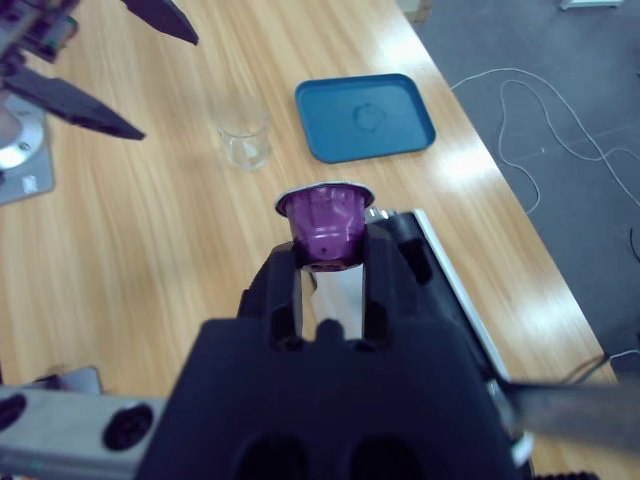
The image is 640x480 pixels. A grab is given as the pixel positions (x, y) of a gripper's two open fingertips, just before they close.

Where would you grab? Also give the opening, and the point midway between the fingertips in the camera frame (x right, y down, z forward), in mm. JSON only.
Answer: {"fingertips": [[217, 140], [273, 130]], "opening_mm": 87, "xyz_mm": [-129, -186, 466]}

